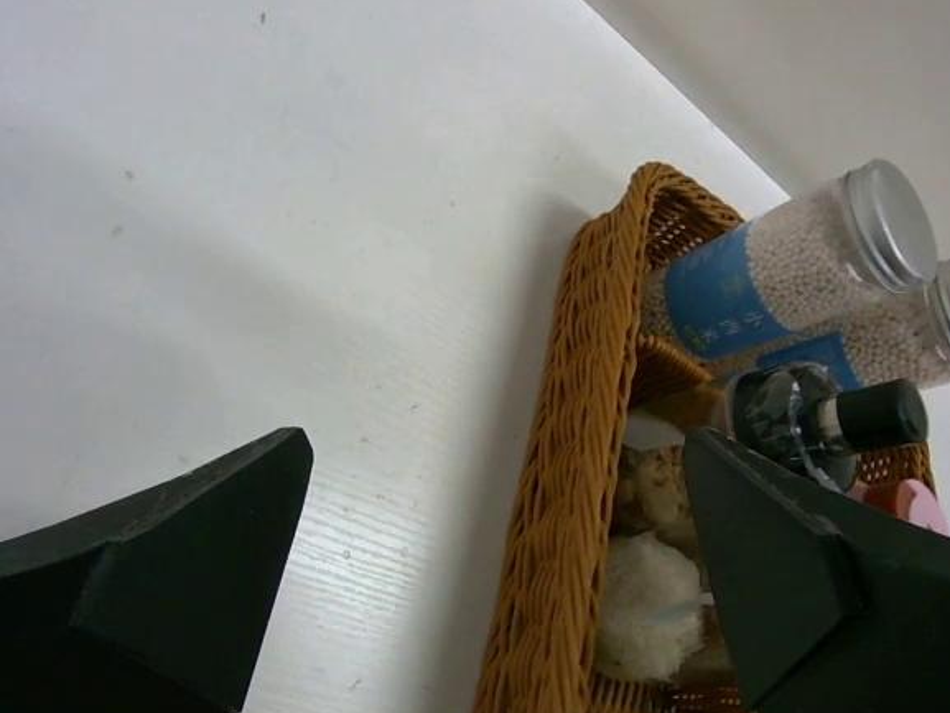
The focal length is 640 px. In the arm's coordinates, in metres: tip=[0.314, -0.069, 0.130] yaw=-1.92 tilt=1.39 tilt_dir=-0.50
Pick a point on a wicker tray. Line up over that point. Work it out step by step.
Wicker tray: at (535, 699)
Going straight down, the gripper lands at: (303, 532)
Offset right in the picture ≈ 0.075 m
Offset up in the picture ≈ -0.056 m
Picture right, in the arm's axes = (cos(yaw), sin(yaw)) = (cos(-1.92), sin(-1.92)) = (-0.342, -0.940)
Picture up, in the arm's axes = (-sin(yaw), cos(yaw)) = (0.940, -0.342)
Move = offset right × picture right + offset up × picture up = 0.075 × (-0.342, -0.940) + (-0.056) × (0.940, -0.342) = (-0.078, -0.051) m
Target = tip + move = (0.314, -0.069) + (-0.078, -0.051) = (0.236, -0.120) m
Length of the move = √((-0.078)² + (-0.051)²) = 0.093 m
Lined up before the move (within 0.02 m)? 0.093 ≥ 0.02, so no
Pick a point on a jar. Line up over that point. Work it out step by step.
Jar: at (847, 246)
Going straight down, the gripper lands at: (303, 532)
Offset right in the picture ≈ 0.156 m
Offset up in the picture ≈ 0.110 m
Picture right, in the arm's axes = (cos(yaw), sin(yaw)) = (cos(-1.92), sin(-1.92)) = (-0.342, -0.940)
Picture up, in the arm's axes = (-sin(yaw), cos(yaw)) = (0.940, -0.342)
Move = offset right × picture right + offset up × picture up = 0.156 × (-0.342, -0.940) + 0.110 × (0.940, -0.342) = (0.050, -0.184) m
Target = tip + move = (0.314, -0.069) + (0.050, -0.184) = (0.364, -0.253) m
Length of the move = √(0.050² + (-0.184)²) = 0.191 m
Lined up before the move (within 0.02 m)? 0.191 ≥ 0.02, so no
